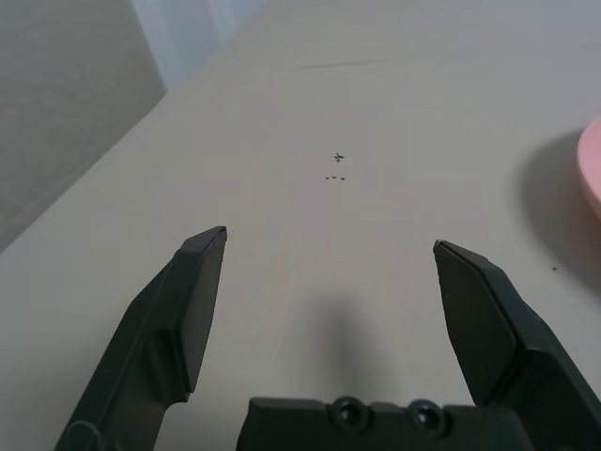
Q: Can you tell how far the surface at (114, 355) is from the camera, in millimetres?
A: 72 millimetres
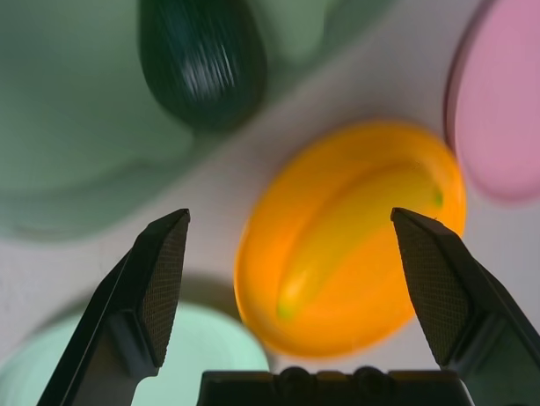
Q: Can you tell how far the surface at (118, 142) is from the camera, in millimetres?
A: 199 millimetres
